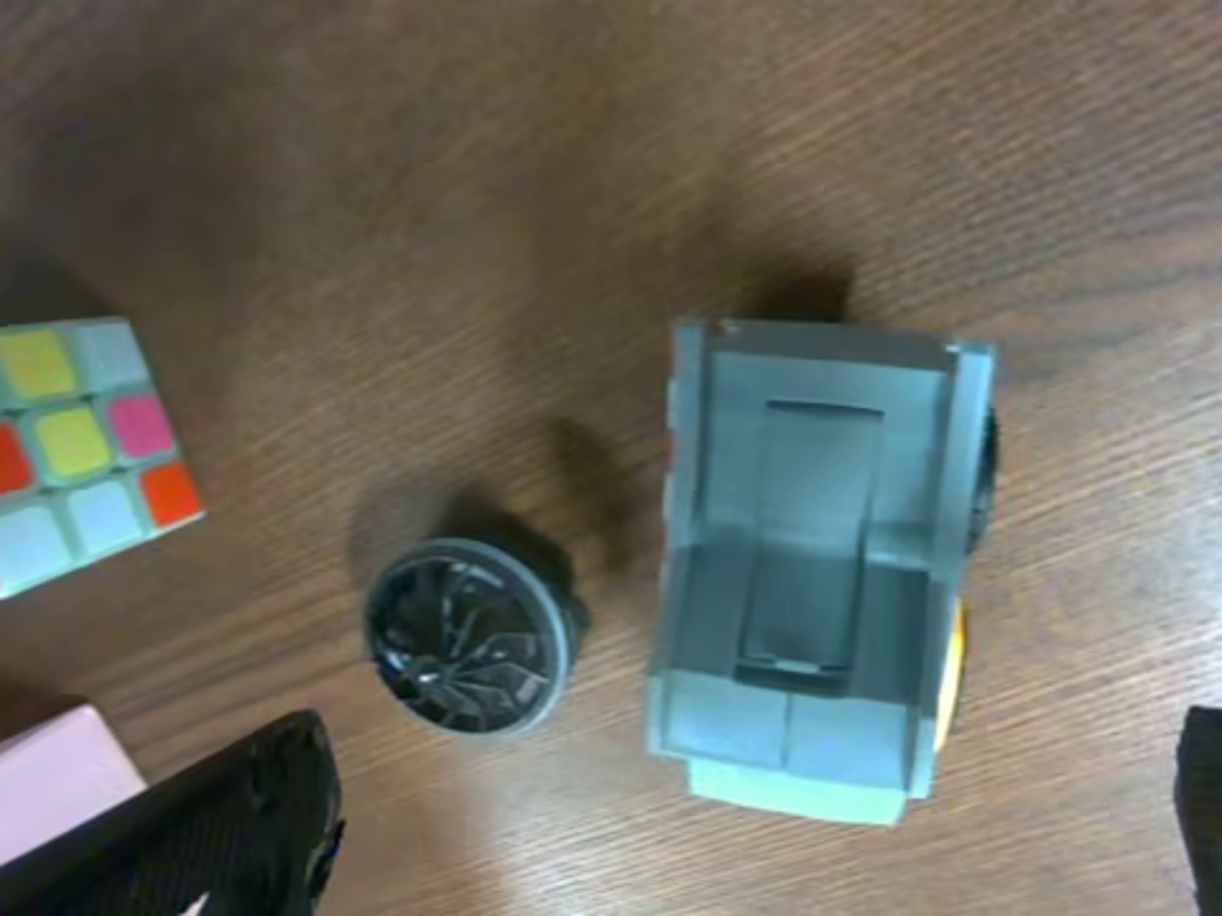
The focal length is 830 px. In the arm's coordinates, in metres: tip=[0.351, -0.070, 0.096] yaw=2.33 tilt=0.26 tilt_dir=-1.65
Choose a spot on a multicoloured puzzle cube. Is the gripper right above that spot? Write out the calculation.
Multicoloured puzzle cube: pixel (59, 483)
Going straight down, the gripper lands at: (772, 635)
Error right in the image ~ -0.170 m
Error up in the image ~ 0.005 m
Image right, in the arm's axes = (cos(yaw), sin(yaw)) = (cos(2.33), sin(2.33)) = (-0.688, 0.725)
Image up, in the arm's axes = (-sin(yaw), cos(yaw)) = (-0.725, -0.688)
Move = error right * image right + error up * image up = -0.170 * (-0.688, 0.725) + 0.005 * (-0.725, -0.688) = (0.113, -0.127) m
Goal = tip + move = (0.351, -0.070) + (0.113, -0.127) = (0.464, -0.197) m
Length of the move = sqrt(0.113**2 + (-0.127)**2) = 0.170 m
Lined up (within 0.02 m)? 0.170 >= 0.02, so no
